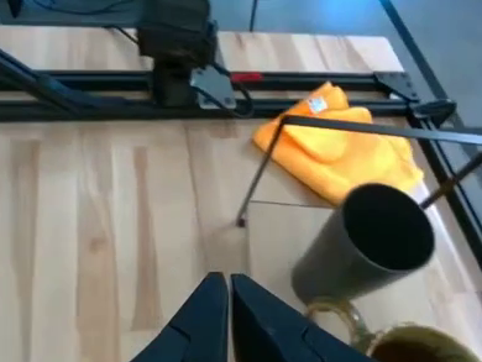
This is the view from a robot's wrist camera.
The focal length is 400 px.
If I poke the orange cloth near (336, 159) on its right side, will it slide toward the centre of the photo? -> yes
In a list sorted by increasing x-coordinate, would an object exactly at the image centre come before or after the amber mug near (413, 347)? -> before
